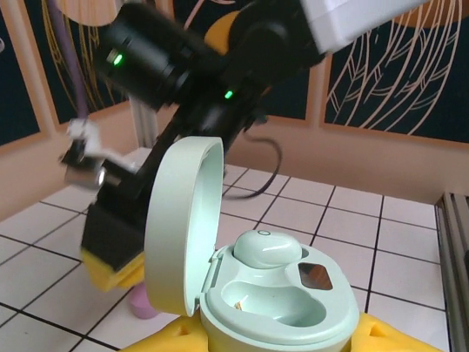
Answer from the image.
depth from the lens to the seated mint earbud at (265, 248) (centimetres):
10.0
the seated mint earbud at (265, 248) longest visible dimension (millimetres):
21
